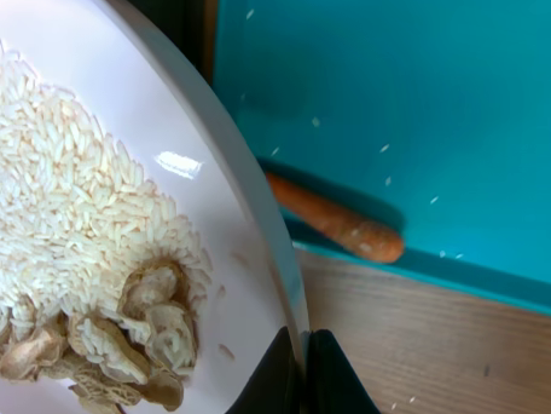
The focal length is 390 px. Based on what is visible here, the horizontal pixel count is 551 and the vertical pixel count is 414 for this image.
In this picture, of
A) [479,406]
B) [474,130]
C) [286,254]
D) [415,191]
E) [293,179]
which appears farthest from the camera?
[479,406]

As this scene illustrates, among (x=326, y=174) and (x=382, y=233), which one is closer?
(x=382, y=233)

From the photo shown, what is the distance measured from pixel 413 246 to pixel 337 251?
5.5cm

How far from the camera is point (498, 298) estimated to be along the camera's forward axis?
0.258m

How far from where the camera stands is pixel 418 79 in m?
0.236

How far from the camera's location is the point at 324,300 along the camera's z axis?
0.319 m

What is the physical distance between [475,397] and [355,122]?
24.7cm

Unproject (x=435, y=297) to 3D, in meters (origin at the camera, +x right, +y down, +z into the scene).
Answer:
(0.122, 0.069, 0.290)

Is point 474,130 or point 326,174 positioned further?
point 326,174

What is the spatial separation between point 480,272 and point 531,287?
0.035 meters

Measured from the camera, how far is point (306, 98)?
262mm

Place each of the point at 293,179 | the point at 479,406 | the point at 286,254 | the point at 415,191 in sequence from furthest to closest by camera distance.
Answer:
the point at 479,406, the point at 293,179, the point at 415,191, the point at 286,254

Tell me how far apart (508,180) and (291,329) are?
22.0cm

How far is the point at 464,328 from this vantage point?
29.2 cm

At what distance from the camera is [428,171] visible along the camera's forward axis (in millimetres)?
254

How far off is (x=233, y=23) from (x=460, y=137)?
0.161m

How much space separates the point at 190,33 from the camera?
0.873 ft

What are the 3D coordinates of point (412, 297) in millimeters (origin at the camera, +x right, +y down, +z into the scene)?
(106, 69, 295)

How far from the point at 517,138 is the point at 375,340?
0.189 m

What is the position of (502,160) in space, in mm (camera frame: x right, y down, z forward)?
(144, -30, 238)

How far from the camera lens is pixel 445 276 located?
26.7cm

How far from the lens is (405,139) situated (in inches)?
9.91

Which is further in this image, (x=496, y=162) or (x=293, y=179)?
(x=293, y=179)
